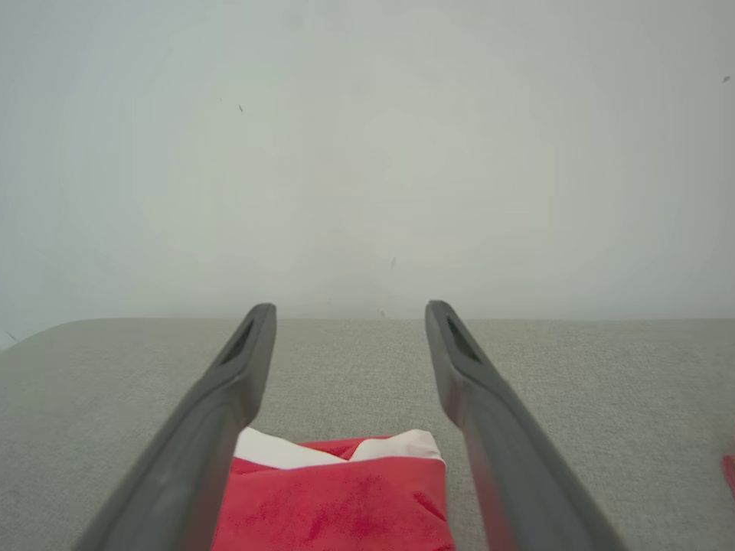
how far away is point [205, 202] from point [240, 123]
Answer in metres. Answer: 0.144 m.
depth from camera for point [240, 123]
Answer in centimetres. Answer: 54.5 cm.
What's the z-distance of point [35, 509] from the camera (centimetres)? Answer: 24.3 cm.
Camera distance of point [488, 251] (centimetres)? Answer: 54.1 cm.
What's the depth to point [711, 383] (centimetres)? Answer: 27.3 cm.
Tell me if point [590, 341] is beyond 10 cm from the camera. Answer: Yes.
